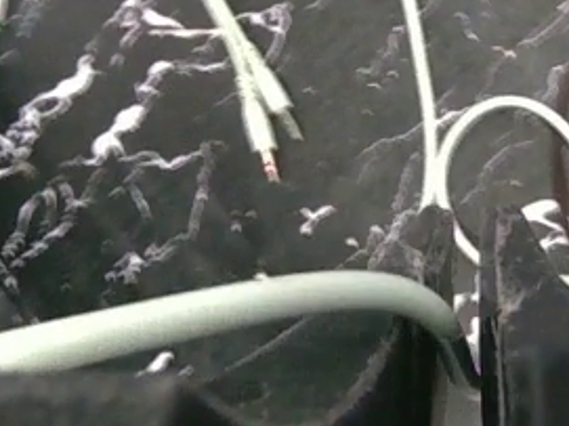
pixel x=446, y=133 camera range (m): 0.37
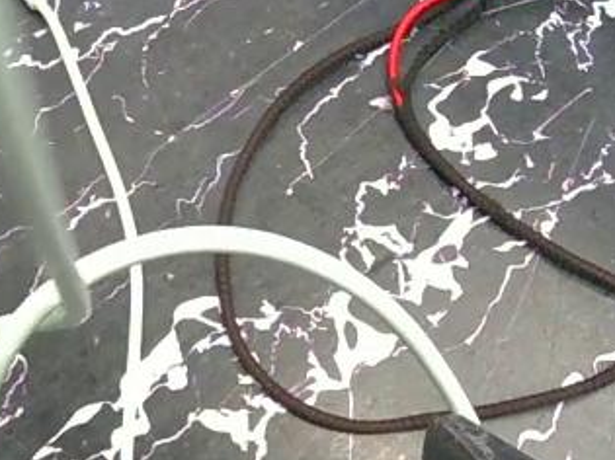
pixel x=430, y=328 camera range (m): 0.28
